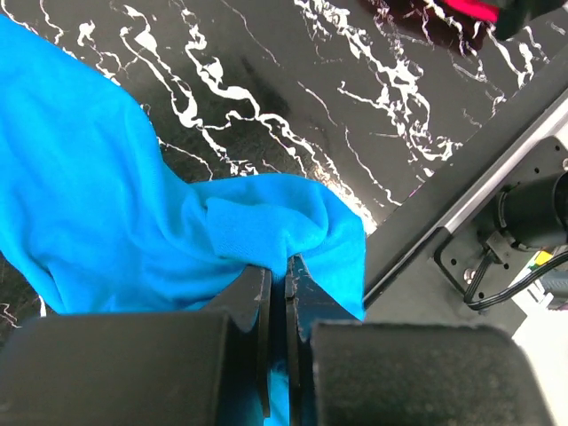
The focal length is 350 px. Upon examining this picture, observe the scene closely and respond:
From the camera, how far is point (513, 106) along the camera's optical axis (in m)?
0.370

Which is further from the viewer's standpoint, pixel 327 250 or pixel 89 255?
pixel 89 255

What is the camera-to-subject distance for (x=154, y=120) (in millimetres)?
284

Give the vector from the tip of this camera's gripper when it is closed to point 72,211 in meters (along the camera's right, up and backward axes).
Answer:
(-0.143, 0.022, -0.084)

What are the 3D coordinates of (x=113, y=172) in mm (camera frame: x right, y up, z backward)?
(-119, 30, -238)

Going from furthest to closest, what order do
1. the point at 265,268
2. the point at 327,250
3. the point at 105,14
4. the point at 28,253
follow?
the point at 105,14, the point at 28,253, the point at 327,250, the point at 265,268

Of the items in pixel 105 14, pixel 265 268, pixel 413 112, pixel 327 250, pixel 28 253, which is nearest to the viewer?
pixel 265 268

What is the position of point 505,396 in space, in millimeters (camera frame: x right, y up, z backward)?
(19, -15, -29)

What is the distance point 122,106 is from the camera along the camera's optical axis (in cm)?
25.1

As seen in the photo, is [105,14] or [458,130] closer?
[105,14]

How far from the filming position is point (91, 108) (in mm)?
245

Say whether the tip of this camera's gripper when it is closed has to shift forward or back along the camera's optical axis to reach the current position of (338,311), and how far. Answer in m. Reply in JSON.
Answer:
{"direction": "back", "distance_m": 0.066}

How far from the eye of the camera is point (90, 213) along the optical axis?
0.234 meters

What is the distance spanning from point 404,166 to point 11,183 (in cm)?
31.3

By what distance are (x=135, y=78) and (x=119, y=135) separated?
6.9 cm

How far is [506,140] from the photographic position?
36.2 cm

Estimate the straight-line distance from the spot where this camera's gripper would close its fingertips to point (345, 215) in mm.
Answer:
37

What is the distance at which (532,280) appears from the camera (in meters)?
0.264

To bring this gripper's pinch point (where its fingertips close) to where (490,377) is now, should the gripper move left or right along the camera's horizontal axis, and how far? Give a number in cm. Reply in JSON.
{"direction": "right", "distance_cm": 2.0}

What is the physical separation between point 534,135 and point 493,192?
9.3 centimetres

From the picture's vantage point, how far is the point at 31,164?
0.761ft

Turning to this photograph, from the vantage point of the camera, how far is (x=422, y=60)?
0.352 meters

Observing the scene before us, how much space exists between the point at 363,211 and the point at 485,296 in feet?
0.445

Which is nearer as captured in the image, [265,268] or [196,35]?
[265,268]

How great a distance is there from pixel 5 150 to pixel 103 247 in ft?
0.310

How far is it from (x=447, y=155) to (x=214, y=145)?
0.740 feet

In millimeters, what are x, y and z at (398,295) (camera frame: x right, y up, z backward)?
(99, -70, -304)
